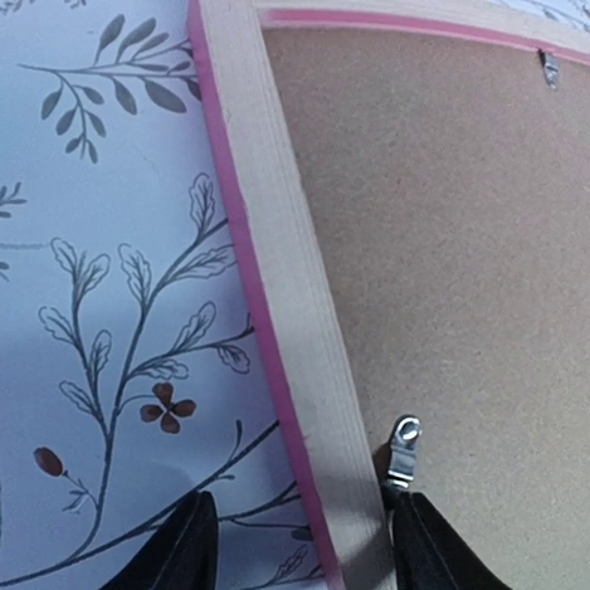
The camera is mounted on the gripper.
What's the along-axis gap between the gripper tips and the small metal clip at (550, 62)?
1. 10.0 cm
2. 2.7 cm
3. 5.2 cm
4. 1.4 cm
1.

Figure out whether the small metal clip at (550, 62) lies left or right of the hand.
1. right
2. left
1.

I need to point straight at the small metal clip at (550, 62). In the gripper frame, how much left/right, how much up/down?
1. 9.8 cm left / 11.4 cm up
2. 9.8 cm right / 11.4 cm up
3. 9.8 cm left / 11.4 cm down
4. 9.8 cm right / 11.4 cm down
2.

